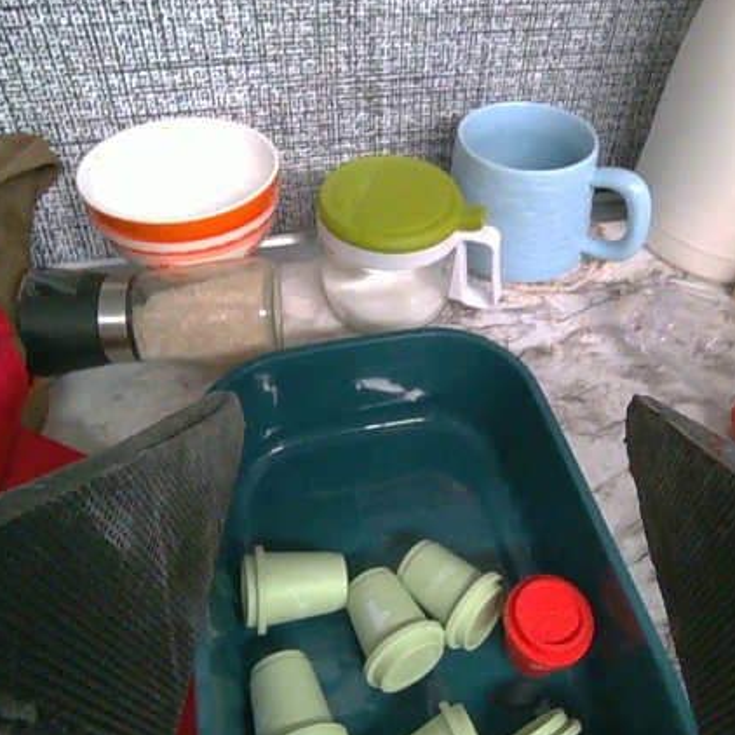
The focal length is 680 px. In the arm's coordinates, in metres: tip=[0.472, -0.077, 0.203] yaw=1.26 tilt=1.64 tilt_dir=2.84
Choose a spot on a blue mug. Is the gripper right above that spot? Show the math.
Blue mug: pixel (546, 218)
Where the gripper would land: (388, 656)
Error right in the picture ≈ 0.082 m
Error up in the picture ≈ 0.250 m
Picture right, in the arm's axes = (cos(yaw), sin(yaw)) = (cos(1.26), sin(1.26)) = (0.306, 0.952)
Picture up, in the arm's axes = (-sin(yaw), cos(yaw)) = (-0.952, 0.306)
Move = error right · picture right + error up · picture up = 0.082 · (0.306, 0.952) + 0.250 · (-0.952, 0.306) = (-0.213, 0.155) m
New position = tip + move = (0.472, -0.077) + (-0.213, 0.155) = (0.259, 0.078) m
Distance to move = √((-0.213)² + 0.155²) = 0.263 m
Lined up (within 0.02 m)? 0.263 ≥ 0.02, so no
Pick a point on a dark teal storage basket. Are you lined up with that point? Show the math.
Dark teal storage basket: pixel (391, 441)
Where the gripper would land: (388, 656)
Error right in the picture ≈ -0.005 m
Error up in the picture ≈ 0.119 m
Picture right, in the arm's axes = (cos(yaw), sin(yaw)) = (cos(1.26), sin(1.26)) = (0.306, 0.952)
Picture up, in the arm's axes = (-sin(yaw), cos(yaw)) = (-0.952, 0.306)
Move = error right · picture right + error up · picture up = -0.005 · (0.306, 0.952) + 0.119 · (-0.952, 0.306) = (-0.115, 0.032) m
New position = tip + move = (0.472, -0.077) + (-0.115, 0.032) = (0.357, -0.045) m
Distance to move = √((-0.115)² + 0.032²) = 0.119 m
Lined up (within 0.02 m)? 0.119 ≥ 0.02, so no
